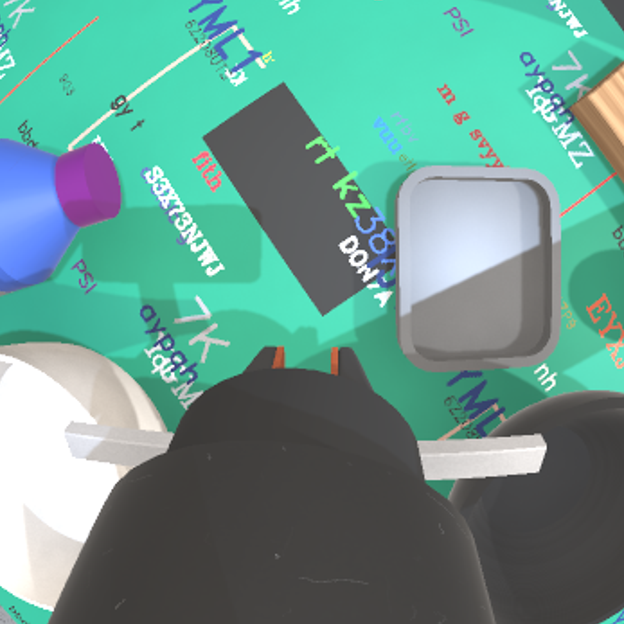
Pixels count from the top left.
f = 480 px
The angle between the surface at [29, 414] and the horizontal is 0 deg.
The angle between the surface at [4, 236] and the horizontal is 45 deg.
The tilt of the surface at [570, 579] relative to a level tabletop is 67 deg.
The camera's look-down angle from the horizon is 83 deg.
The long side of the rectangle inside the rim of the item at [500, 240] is 3 inches.
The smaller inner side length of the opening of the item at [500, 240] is 2 inches.
